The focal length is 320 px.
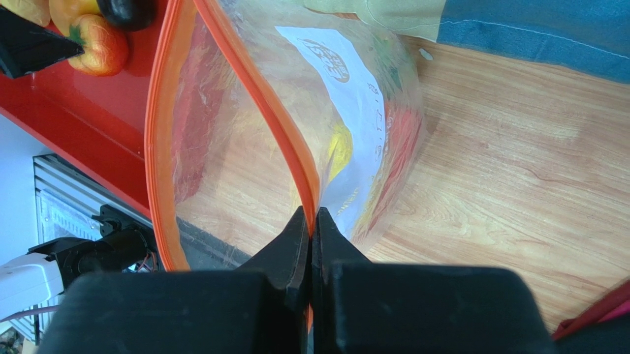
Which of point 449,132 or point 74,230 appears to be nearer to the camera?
point 449,132

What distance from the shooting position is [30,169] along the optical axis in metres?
0.649

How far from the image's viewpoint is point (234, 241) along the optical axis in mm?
485

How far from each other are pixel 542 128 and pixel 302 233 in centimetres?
29.4

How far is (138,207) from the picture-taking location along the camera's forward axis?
1.399 feet

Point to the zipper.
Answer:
[296, 151]

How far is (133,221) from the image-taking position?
1.843ft

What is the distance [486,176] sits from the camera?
32.3cm

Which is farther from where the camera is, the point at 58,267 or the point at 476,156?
the point at 58,267

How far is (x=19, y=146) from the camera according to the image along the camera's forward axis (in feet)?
2.024

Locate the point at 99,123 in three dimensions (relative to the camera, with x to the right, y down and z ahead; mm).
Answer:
(-360, -90, 534)

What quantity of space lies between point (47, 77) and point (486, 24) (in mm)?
687

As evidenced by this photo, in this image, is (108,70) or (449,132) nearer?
(449,132)

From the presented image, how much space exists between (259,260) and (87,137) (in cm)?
55.6

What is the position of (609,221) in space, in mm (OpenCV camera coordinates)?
(276, 42, 291)

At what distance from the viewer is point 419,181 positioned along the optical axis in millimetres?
351

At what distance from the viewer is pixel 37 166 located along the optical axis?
2.127 ft

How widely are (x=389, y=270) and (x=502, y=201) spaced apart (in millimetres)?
345
